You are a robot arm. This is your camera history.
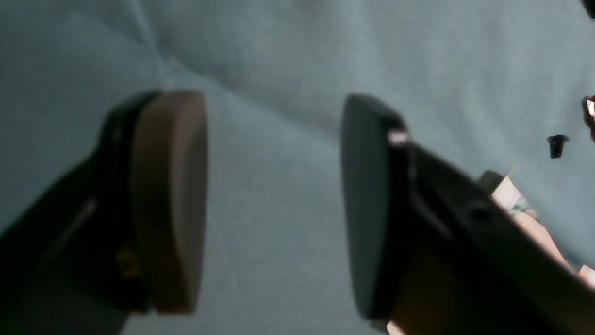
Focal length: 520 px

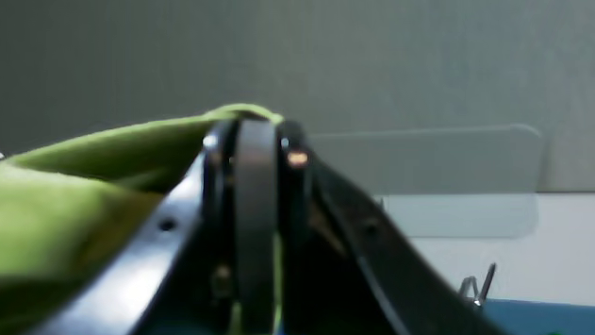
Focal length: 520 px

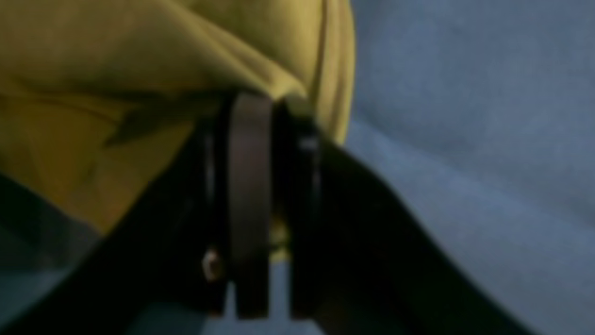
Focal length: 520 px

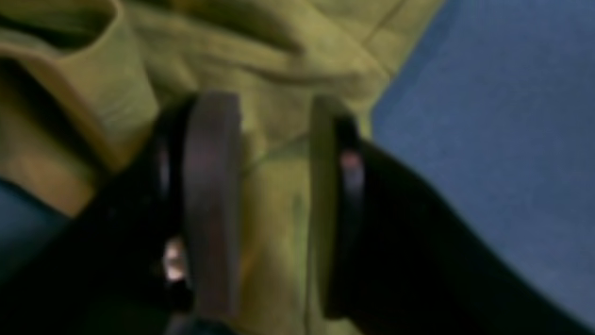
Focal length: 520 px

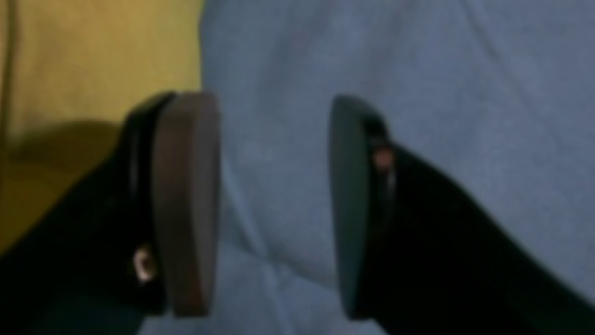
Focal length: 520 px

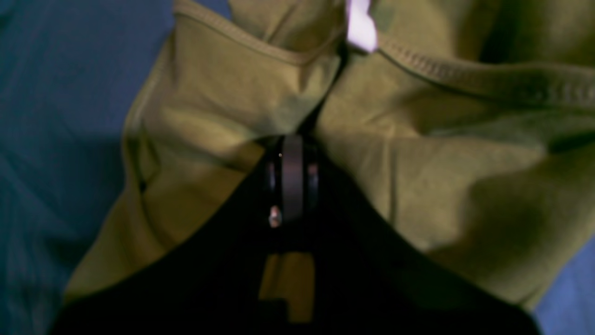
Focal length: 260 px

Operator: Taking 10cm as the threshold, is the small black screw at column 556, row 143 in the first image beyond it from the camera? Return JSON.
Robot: {"estimate": true}
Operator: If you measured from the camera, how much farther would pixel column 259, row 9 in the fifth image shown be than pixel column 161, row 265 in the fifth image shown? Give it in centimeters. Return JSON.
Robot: {"estimate_cm": 13.3}
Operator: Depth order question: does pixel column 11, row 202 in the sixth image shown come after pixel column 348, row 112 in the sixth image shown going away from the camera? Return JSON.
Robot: {"estimate": true}
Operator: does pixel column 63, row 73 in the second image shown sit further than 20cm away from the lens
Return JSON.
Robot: {"estimate": true}
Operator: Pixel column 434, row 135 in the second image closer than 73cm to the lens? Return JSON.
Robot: {"estimate": true}
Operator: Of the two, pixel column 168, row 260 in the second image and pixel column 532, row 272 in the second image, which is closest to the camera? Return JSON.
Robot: {"estimate": "pixel column 168, row 260 in the second image"}
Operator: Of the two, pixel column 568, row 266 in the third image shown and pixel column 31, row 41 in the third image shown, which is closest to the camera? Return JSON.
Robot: {"estimate": "pixel column 31, row 41 in the third image shown"}
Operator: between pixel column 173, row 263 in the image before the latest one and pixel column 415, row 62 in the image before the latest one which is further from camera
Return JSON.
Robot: {"estimate": "pixel column 415, row 62 in the image before the latest one"}
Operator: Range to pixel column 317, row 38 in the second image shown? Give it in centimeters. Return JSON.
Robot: {"estimate_cm": 46.0}
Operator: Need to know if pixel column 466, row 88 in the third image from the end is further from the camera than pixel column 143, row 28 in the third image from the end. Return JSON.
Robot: {"estimate": true}
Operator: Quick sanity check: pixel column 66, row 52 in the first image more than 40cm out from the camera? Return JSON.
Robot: {"estimate": false}
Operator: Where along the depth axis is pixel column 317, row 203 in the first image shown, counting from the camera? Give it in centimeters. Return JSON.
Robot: {"estimate_cm": 25.6}
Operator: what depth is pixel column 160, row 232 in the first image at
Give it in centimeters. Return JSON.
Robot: {"estimate_cm": 8.4}
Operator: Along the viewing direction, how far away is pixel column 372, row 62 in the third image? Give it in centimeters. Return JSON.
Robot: {"estimate_cm": 20.7}
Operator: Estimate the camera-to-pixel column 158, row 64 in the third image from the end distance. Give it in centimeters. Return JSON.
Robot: {"estimate_cm": 12.9}
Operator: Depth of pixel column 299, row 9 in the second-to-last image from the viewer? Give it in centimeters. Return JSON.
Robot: {"estimate_cm": 22.3}
